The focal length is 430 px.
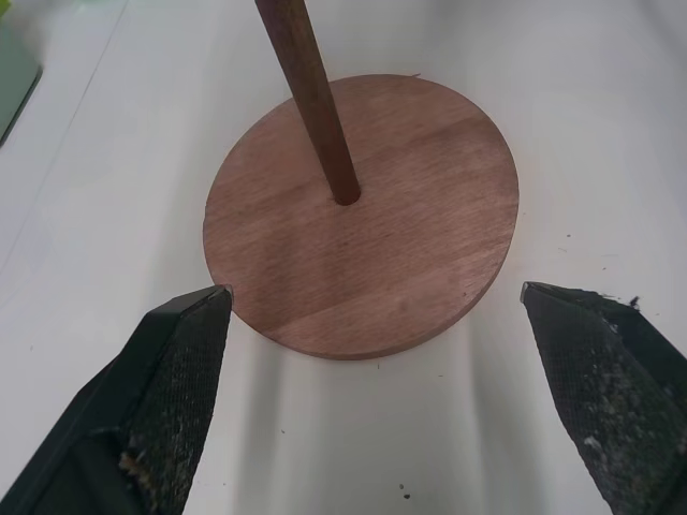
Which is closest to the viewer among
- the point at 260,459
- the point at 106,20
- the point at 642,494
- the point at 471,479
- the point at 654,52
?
the point at 642,494

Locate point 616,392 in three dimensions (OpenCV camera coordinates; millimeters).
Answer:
(45, 22, 69)

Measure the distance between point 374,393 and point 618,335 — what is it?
106 millimetres

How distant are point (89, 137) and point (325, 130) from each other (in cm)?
21.0

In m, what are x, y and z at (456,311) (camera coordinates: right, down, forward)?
(0.042, 0.020, 0.157)

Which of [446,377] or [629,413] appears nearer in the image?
[629,413]

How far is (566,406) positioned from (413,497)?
8.3cm

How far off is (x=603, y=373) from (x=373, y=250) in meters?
0.11

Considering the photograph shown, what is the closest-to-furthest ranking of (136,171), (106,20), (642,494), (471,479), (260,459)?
(642,494), (471,479), (260,459), (136,171), (106,20)

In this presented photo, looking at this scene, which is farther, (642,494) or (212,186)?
(212,186)

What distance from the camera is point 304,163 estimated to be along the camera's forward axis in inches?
7.93

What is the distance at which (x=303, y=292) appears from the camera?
0.579 ft

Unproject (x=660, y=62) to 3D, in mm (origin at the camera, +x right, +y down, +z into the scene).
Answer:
(139, -86, 183)

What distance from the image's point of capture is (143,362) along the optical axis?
6.6 cm

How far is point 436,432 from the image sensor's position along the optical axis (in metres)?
0.15

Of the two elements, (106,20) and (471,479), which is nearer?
(471,479)

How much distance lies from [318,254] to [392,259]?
0.03 meters

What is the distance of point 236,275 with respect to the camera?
188 mm

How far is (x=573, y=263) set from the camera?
161mm

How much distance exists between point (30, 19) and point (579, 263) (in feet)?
1.53

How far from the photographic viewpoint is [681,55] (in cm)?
18.2

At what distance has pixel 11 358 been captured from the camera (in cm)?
21.7

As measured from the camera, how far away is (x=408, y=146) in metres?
0.19
